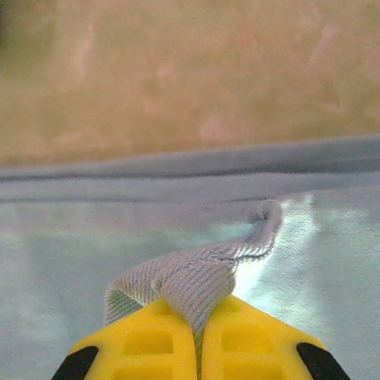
Gripper aimed at the trousers near x=209, y=269, within 4 centimeters?
yep

